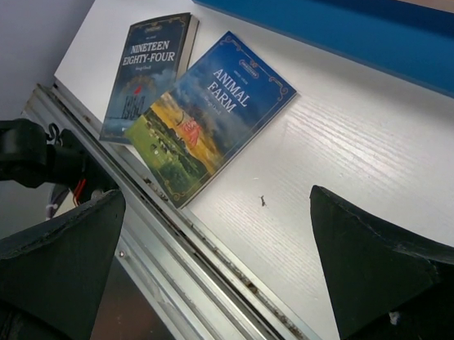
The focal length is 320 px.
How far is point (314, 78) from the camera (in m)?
0.369
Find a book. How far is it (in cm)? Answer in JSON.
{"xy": [194, 130], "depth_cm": 42.4}
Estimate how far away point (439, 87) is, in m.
0.294
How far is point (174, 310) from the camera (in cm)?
39.9
